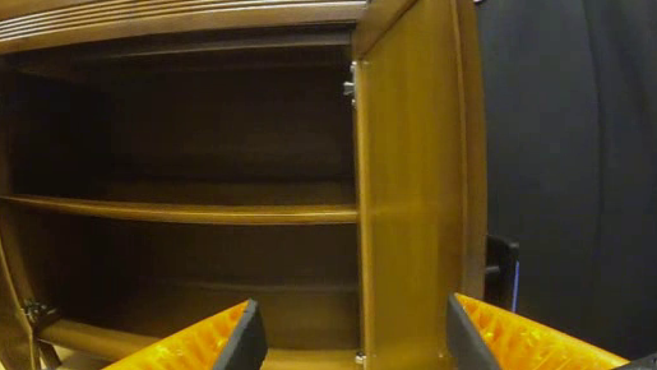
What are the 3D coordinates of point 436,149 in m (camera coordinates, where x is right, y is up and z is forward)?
(0.054, 0.019, 0.199)

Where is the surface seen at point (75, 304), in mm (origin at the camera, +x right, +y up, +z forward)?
(-503, -300, 683)

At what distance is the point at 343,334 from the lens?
2.284ft

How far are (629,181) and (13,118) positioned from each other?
1322mm

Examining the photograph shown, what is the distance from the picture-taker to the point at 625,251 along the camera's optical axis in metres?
0.874

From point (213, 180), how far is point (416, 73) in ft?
2.296

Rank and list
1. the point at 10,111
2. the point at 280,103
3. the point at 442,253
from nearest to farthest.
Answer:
the point at 442,253
the point at 10,111
the point at 280,103

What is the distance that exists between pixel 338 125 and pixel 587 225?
763 millimetres

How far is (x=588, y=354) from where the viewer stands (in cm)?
9.0

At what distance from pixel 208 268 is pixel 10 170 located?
526mm

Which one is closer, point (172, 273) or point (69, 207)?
point (69, 207)

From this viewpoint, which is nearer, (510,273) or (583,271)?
(510,273)

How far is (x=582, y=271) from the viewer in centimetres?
98.8

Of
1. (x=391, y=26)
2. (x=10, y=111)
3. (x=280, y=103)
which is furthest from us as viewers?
(x=280, y=103)

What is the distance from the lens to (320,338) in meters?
0.688

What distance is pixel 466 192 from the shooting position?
0.550ft

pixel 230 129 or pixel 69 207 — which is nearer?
pixel 69 207

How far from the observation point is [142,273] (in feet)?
3.009

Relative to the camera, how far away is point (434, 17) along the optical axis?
0.574 feet

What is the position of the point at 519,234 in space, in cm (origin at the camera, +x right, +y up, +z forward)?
(49.7, -16.5, 98.9)

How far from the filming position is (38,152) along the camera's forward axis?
0.570 meters

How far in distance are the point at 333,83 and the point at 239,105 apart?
0.668 feet

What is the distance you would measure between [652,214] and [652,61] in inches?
16.88
